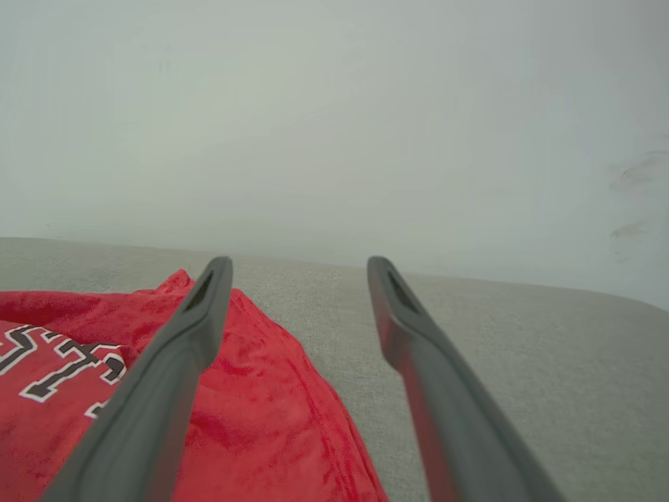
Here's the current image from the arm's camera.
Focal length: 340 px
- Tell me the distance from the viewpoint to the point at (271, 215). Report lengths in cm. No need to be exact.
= 62
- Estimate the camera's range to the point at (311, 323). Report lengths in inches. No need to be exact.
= 13
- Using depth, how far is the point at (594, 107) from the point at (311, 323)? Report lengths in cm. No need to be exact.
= 50
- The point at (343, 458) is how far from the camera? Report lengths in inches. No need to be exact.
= 8
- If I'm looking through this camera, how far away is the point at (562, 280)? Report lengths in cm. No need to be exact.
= 61
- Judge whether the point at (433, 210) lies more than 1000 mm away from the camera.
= no
